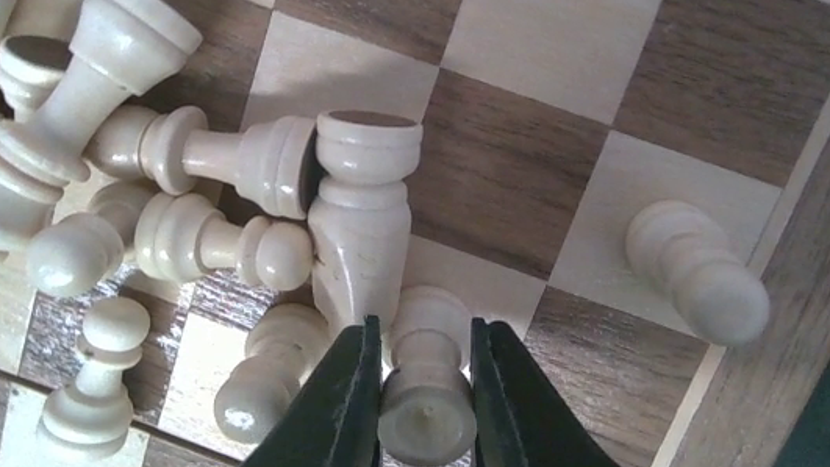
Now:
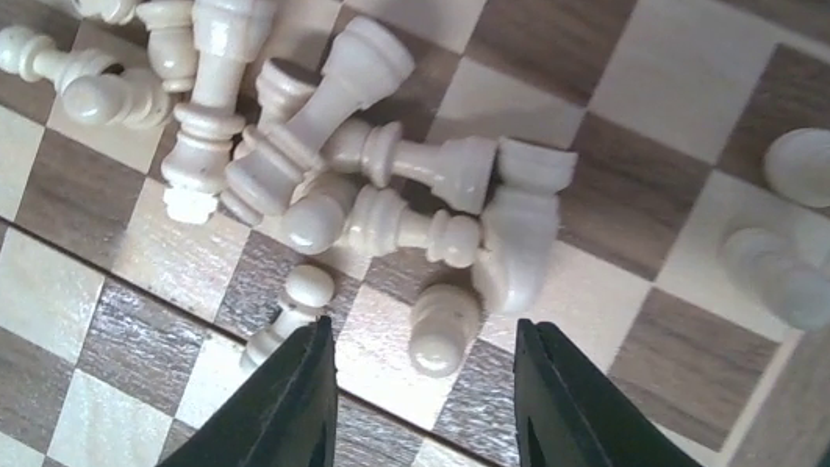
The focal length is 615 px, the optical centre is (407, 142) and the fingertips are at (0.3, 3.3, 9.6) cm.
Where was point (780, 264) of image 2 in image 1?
[696, 255]
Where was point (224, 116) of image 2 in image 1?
out of view
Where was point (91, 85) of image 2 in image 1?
out of view
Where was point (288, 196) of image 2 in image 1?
[36, 220]
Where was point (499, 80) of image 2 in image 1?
[324, 38]
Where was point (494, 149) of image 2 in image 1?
[310, 131]
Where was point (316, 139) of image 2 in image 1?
[63, 144]
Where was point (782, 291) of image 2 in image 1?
[694, 295]
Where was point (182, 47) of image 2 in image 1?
out of view
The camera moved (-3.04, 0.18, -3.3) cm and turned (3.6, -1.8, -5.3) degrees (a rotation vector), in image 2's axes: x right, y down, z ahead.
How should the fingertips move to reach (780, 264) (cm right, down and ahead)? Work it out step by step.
Match in image 1: (696, 255)
Lens distortion: small
Corrected for the turn = (696, 255) rotated by (-3.6, 1.8, 5.3) degrees = (711, 326)
Shift in x = 711 - 780 = -69 px
Pixels from centre = 711 - 407 = 304 px
Depth = (focal length × move right - pixels from centre × move ahead) / shift = (615 × (-3.04) - 304 × (-3.3)) / (-69) = (-1869.6 - (-1003.2)) / (-69) = -866.4 / (-69) = 12.6 cm
Right of the camera = (x - centre x) × depth / focal length = (780 - 407) × 12.6 / 615 = 7.6 cm
Down from the camera = (y - centre y) × depth / focal length = (264 - 142) × 12.6 / 615 = 2.5 cm
Offset = (right, down, depth) - fingertips = (7.6, 2.5, 12.6) - (0.3, 3.3, 9.6) = (7.3, -0.8, 3.0) cm
If I closed now, would that point be between the fingertips? no
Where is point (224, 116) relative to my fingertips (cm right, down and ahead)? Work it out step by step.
Match in image 1: out of view, so can't triangulate
Estimated depth ≈ 13.9 cm
Right of the camera = (x - centre x) × depth / focal length = (224 - 407) × 13.9 / 615 = -4.1 cm
Down from the camera = (y - centre y) × depth / focal length = (116 - 142) × 13.9 / 615 = -0.6 cm
Offset = (right, down, depth) - fingertips = (-4.1, -0.6, 13.9) - (0.3, 3.3, 9.6) = (-4.4, -3.9, 4.3) cm
If I closed now, would that point be between the fingertips? no
